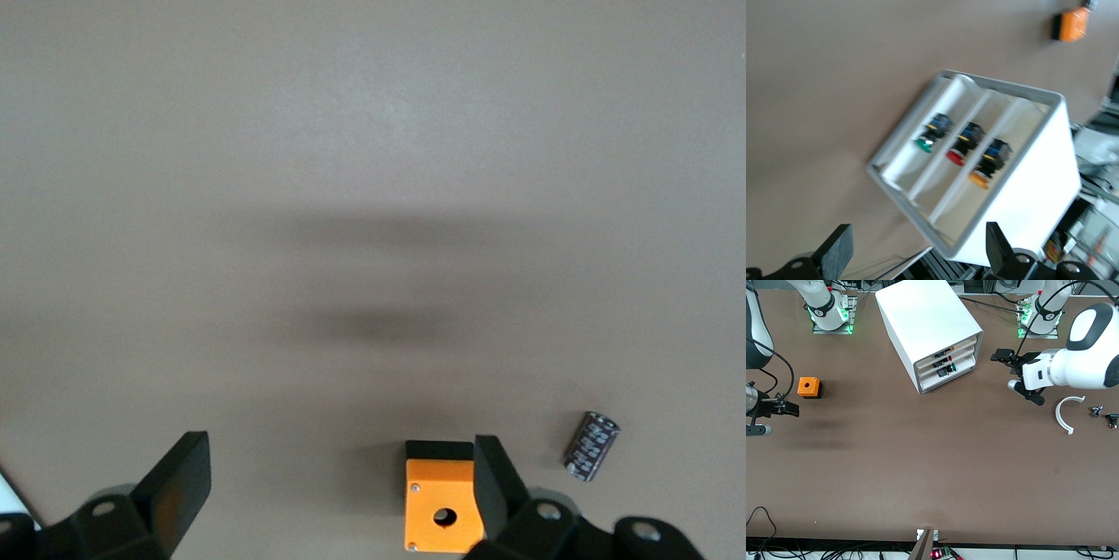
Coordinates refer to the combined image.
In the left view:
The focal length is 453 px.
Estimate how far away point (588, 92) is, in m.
0.375
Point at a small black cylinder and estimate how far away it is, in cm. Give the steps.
Location: (592, 444)
Edges: (573, 475), (605, 415)
Size in pixels = √((605 - 573)² + (475 - 415)²) = 68 px
Real size ≈ 6.6 cm
Distance from the camera = focal length × real size / size in pixels = 453 × 6.6 / 68 = 44.0 cm
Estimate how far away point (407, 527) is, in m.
0.413
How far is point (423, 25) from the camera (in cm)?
36.5
